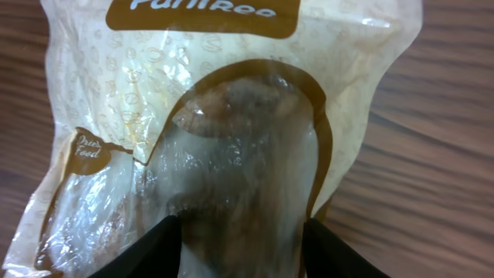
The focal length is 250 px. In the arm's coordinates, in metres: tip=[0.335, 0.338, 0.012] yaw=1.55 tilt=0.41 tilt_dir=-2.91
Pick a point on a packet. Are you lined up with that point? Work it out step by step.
Packet: at (211, 92)
Going straight down, the gripper lands at: (245, 226)
Offset right in the picture ≈ -0.014 m
Offset up in the picture ≈ 0.053 m
Picture right, in the arm's axes = (cos(yaw), sin(yaw)) = (cos(1.55), sin(1.55)) = (0.021, 1.000)
Picture up, in the arm's axes = (-sin(yaw), cos(yaw)) = (-1.000, 0.021)
Move = offset right · picture right + offset up · picture up = -0.014 · (0.021, 1.000) + 0.053 · (-1.000, 0.021) = (-0.053, -0.013) m
Goal = tip + move = (0.335, 0.338) + (-0.053, -0.013) = (0.282, 0.325) m
Length of the move = √((-0.053)² + (-0.013)²) = 0.055 m
Lined up (within 0.02 m)? 0.055 ≥ 0.02, so no
